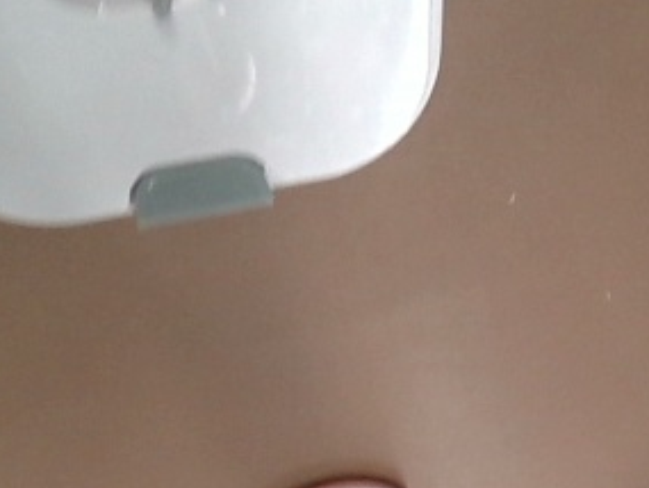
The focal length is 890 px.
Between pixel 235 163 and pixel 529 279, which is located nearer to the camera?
pixel 235 163

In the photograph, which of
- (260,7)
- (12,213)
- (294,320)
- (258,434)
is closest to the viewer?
(260,7)

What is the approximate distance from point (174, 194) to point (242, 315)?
0.959 feet

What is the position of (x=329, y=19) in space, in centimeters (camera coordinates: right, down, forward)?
(0.3, -9.2, 38.8)

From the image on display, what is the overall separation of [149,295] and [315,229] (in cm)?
13.2

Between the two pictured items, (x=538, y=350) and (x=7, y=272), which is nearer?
(x=7, y=272)

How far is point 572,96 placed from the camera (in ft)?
2.063

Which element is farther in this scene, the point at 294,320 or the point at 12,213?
the point at 294,320

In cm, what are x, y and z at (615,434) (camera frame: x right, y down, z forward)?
(32.0, 20.7, 92.7)

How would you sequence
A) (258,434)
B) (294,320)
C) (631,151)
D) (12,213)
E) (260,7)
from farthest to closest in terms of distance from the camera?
(258,434)
(294,320)
(631,151)
(12,213)
(260,7)

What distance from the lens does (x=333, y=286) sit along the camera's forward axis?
2.303 feet

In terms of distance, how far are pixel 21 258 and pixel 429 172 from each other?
0.289 metres

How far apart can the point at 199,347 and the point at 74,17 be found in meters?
0.387

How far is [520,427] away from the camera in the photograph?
2.886ft

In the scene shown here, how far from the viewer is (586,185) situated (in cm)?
68.5

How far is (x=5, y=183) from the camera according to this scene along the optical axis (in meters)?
0.407

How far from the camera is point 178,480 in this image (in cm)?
82.2

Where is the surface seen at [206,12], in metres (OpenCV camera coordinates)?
(-0.046, -0.091, 0.376)

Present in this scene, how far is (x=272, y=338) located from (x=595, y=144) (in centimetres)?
29.6

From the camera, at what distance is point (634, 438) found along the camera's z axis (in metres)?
0.943

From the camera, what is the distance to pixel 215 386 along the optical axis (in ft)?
2.460

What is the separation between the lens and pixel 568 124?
2.114ft

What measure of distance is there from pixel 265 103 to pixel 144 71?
0.052 metres
